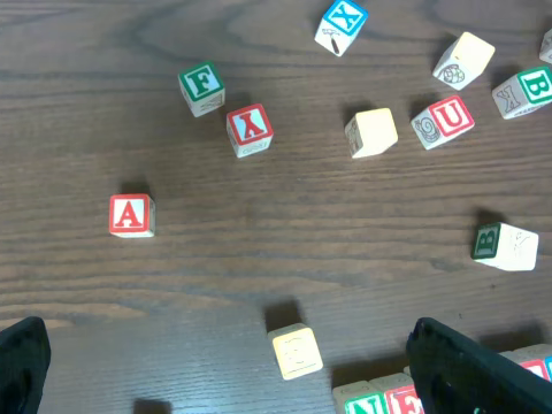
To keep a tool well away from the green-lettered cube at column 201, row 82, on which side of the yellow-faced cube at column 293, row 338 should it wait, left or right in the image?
right

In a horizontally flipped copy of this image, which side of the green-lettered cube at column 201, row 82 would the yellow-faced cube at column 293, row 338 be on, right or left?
left

